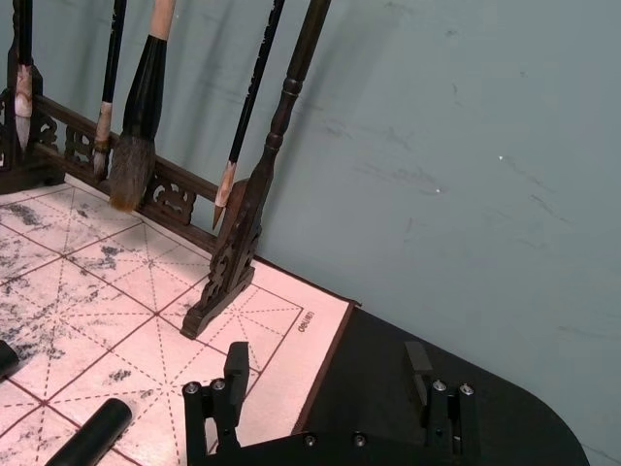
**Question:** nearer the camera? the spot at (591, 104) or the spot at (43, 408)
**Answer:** From the camera's viewpoint, the closer of the spot at (591, 104) and the spot at (43, 408) is the spot at (43, 408).

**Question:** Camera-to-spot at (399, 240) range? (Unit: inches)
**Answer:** The distance from the camera to the spot at (399, 240) is 15.9 inches.

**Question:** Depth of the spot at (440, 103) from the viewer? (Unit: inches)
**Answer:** Looking through the camera, the spot at (440, 103) is about 13.8 inches away.

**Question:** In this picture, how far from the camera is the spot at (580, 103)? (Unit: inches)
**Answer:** Along the camera's viewing axis, the spot at (580, 103) is 12.6 inches out.

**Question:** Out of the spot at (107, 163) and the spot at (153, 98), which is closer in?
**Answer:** Weighing the spot at (107, 163) against the spot at (153, 98) for camera distance, the nearer is the spot at (153, 98).

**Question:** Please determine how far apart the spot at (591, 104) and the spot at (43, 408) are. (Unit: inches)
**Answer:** The distance from the spot at (591, 104) to the spot at (43, 408) is 18.0 inches.

